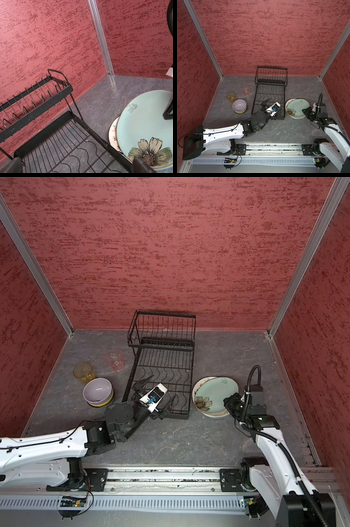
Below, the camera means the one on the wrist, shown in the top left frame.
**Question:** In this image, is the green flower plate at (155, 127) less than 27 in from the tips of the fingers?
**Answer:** yes

